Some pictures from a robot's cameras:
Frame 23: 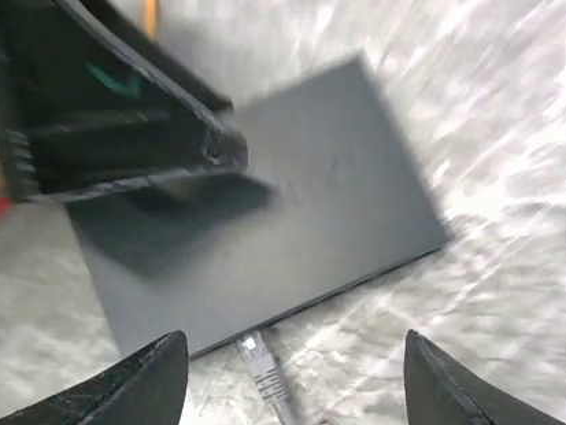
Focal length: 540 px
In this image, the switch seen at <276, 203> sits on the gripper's left.
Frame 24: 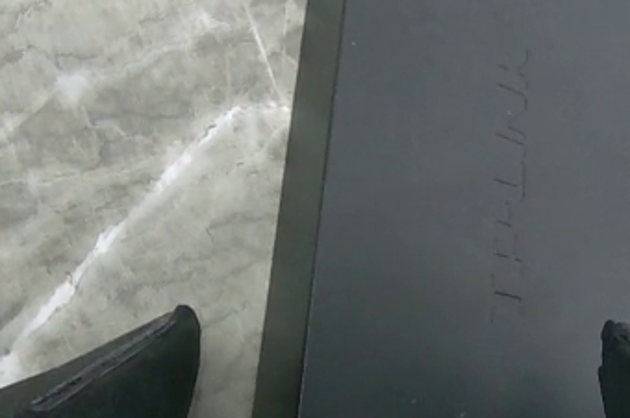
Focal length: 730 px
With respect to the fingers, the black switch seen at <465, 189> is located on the right.
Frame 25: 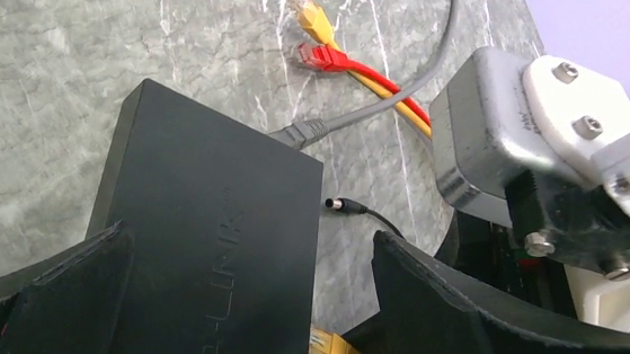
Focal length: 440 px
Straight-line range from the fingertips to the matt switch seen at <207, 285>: 0.034 m.
